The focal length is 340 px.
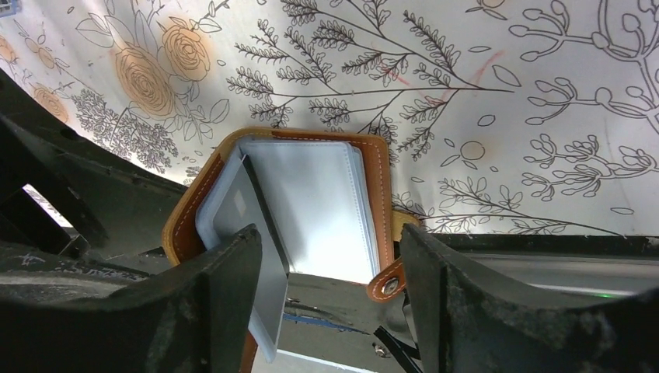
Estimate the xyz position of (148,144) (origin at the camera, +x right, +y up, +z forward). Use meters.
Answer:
(-0.120, 0.029, 0.217)

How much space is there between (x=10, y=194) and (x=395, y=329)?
0.221 metres

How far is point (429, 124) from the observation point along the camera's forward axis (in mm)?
135

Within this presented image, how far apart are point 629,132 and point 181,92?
0.193 m

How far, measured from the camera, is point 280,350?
1.083ft

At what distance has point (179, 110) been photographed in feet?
0.612

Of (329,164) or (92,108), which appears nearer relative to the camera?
(329,164)

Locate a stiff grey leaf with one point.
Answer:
[264,264]

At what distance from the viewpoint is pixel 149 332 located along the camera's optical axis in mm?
60

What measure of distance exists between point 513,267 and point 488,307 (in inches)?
4.83

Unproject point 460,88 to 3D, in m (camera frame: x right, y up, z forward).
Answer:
(0.046, 0.037, 0.122)

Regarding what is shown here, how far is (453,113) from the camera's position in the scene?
0.421 ft

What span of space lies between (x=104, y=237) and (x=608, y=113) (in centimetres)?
21.4

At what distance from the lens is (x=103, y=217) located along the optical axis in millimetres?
157

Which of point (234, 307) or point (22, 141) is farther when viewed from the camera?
point (22, 141)

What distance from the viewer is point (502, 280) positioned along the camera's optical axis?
0.280 feet

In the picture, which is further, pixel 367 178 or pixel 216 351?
pixel 367 178

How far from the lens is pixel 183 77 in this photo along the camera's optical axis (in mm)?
171
